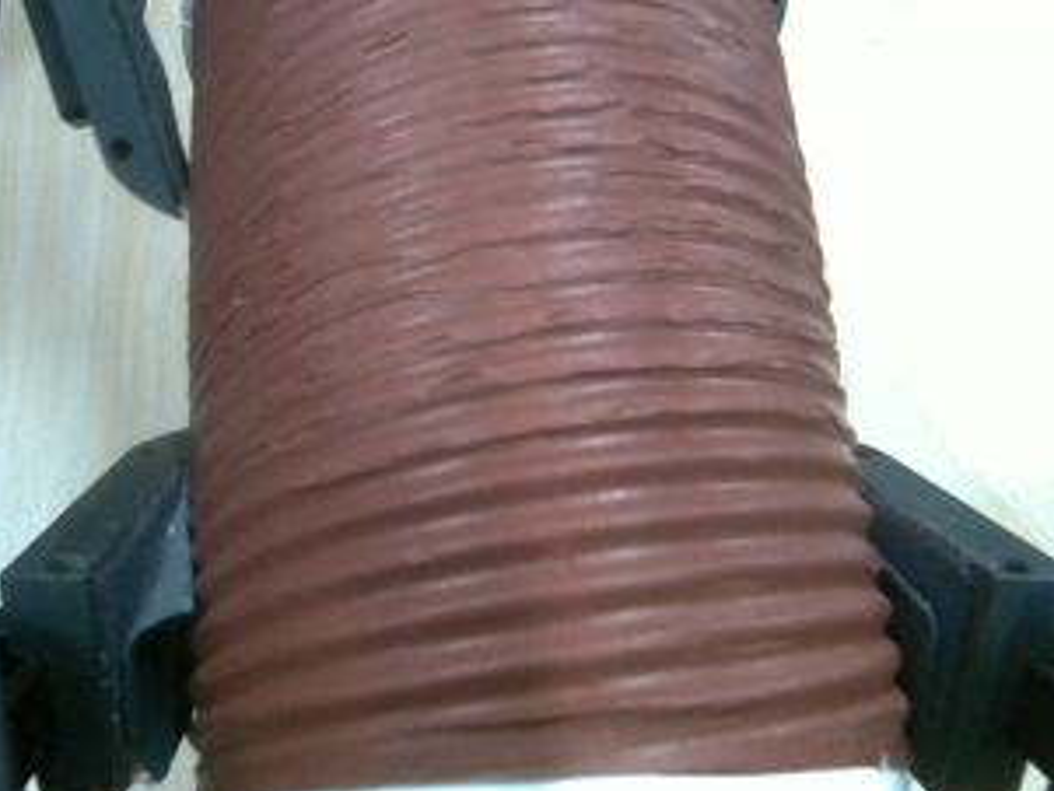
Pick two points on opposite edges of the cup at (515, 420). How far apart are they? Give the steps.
Physical size ≈ 6.0 cm
Opposite edges: (194, 420), (842, 420)
Apparent size = 842 - 194 = 648 px
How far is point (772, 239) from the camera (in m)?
0.068
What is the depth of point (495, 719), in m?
0.051
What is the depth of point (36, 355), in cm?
21.4
